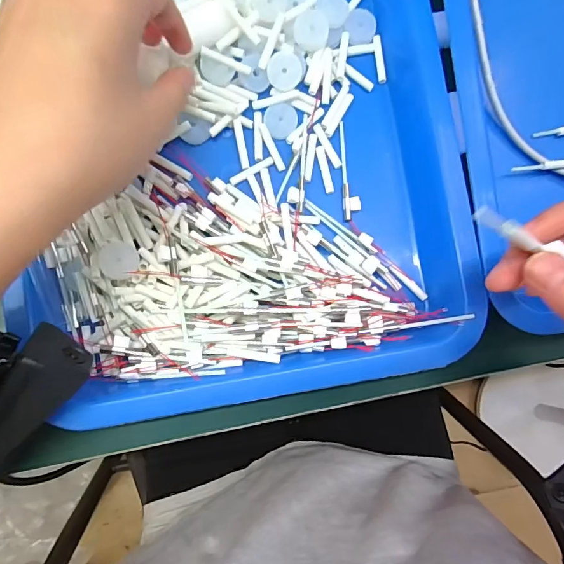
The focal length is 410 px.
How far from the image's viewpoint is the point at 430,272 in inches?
10.23

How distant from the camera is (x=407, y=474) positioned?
404mm

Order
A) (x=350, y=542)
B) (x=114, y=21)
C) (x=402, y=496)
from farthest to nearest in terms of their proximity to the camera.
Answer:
(x=402, y=496)
(x=350, y=542)
(x=114, y=21)

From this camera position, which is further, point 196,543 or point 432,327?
point 196,543

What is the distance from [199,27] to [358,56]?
10.1 centimetres

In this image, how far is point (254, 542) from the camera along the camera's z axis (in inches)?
11.47

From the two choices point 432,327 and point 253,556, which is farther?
point 253,556

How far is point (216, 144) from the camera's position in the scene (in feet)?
0.885

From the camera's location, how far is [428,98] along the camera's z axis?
258 millimetres

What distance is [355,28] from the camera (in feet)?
0.914

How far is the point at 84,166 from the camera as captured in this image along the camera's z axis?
155 mm

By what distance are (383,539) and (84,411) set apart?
25.2cm

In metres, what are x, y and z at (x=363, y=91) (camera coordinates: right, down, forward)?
(0.053, -0.123, 0.280)

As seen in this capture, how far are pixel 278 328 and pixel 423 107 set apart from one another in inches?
6.37

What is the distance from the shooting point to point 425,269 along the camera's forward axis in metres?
0.262

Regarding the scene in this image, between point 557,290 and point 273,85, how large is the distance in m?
0.200

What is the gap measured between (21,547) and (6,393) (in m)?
0.634

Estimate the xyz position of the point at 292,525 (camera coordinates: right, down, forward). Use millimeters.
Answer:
(9, 197, 320)

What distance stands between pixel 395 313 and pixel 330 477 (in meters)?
0.230

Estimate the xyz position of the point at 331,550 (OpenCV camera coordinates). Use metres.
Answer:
(0.039, 0.213, 0.311)

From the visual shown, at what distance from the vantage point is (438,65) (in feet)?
0.836

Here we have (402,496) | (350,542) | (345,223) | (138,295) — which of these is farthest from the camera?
(402,496)
